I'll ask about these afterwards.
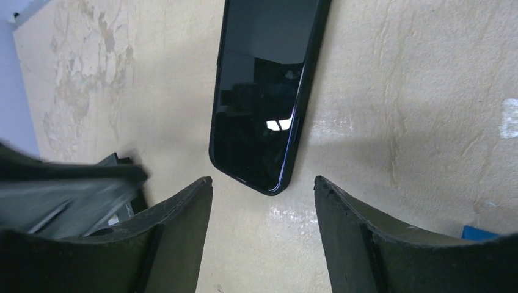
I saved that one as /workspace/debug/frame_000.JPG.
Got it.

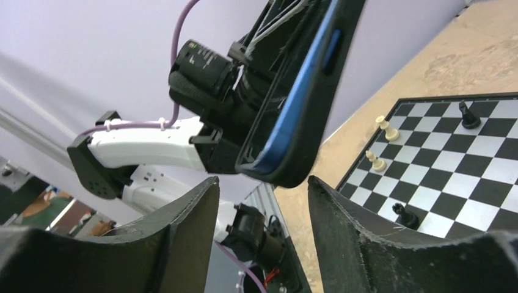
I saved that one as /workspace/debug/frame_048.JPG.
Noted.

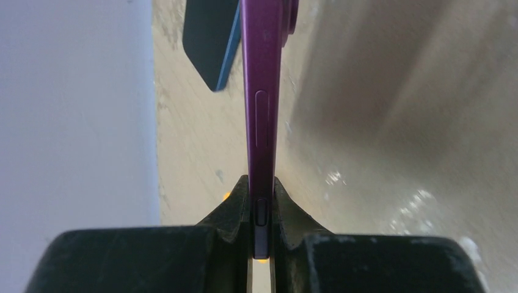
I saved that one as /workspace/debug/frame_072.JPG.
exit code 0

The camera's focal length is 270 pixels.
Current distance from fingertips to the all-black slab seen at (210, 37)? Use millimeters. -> Approximately 144 millimeters
